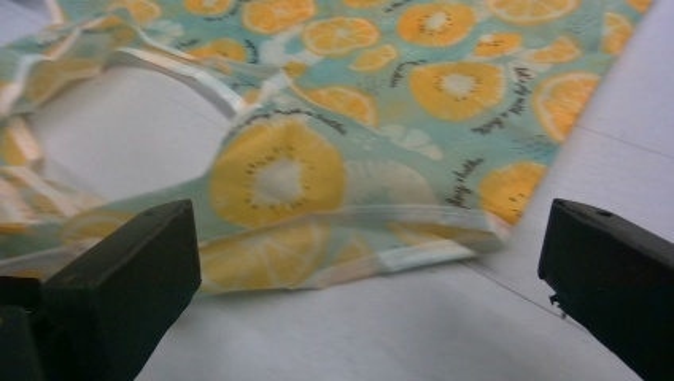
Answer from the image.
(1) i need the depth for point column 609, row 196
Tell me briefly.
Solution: Maybe 14.1 centimeters.
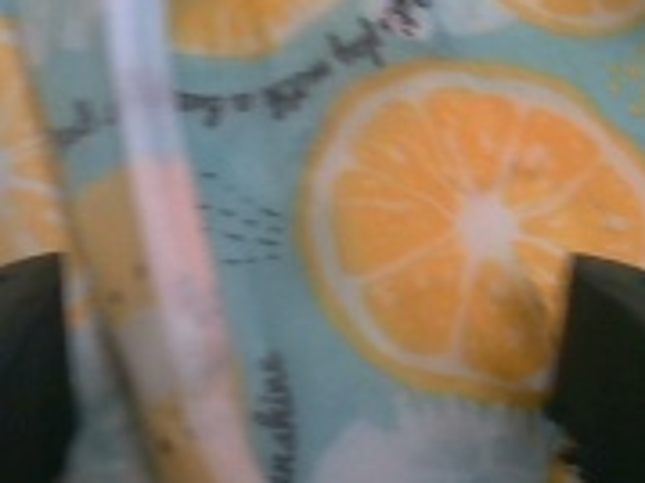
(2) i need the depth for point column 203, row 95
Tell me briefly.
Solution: Maybe 11.5 centimeters.
